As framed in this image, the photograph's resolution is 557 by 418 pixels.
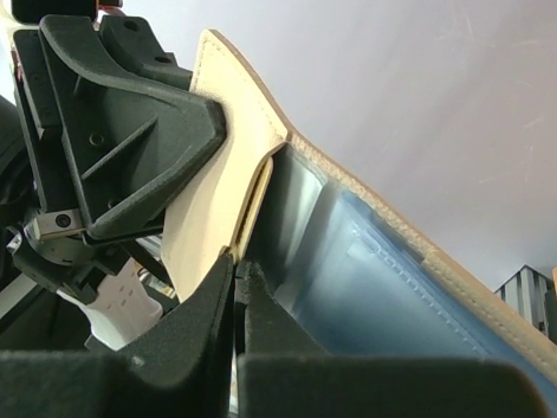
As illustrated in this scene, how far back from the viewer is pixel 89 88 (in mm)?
207

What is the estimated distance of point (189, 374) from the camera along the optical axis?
0.064 metres

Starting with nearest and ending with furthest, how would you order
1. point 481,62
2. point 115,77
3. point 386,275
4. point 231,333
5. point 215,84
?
point 231,333
point 386,275
point 215,84
point 115,77
point 481,62

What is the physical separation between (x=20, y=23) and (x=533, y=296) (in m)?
0.598

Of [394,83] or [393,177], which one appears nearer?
[394,83]

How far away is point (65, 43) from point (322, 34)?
41.6cm

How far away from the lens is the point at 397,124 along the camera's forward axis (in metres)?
0.606

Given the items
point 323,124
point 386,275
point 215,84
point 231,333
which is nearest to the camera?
point 231,333

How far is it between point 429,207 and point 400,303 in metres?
0.563

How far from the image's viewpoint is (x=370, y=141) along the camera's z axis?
62.8 cm

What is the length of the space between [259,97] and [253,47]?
50.0 cm

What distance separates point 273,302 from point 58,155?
15.6 centimetres

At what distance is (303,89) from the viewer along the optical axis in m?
0.620

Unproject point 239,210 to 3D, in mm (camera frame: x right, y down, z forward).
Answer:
(-11, 0, 147)

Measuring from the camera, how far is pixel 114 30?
0.226 m

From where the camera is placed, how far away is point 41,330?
4.546 metres

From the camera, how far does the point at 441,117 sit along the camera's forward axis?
1.918ft

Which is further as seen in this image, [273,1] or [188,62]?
[188,62]

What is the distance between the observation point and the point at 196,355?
0.251ft

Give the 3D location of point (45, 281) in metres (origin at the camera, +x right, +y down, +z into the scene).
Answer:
(-0.155, 0.048, 0.332)

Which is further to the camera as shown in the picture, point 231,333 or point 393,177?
point 393,177

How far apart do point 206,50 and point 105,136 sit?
0.068 m

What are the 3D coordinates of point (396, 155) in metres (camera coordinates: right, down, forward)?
(0.144, -0.065, 0.627)
